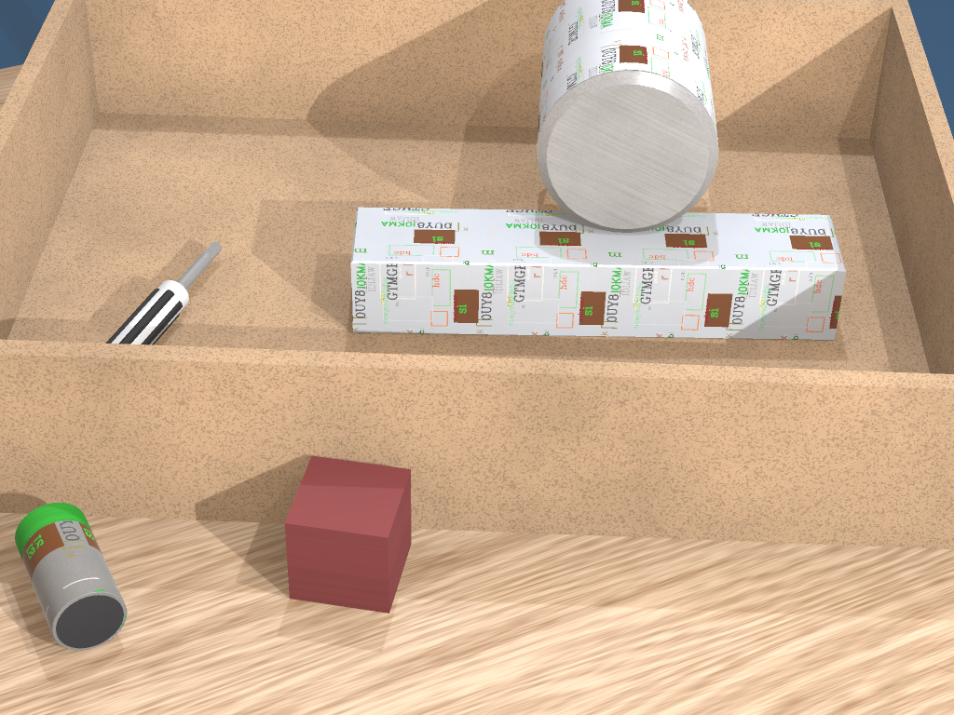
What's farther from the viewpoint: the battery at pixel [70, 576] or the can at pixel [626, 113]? can
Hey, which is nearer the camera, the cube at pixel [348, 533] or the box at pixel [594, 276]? cube
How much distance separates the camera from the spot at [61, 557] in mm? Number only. 625
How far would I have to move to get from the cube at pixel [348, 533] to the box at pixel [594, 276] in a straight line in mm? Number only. 182
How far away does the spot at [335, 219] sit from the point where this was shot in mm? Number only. 837
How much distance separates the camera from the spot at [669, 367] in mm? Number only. 635
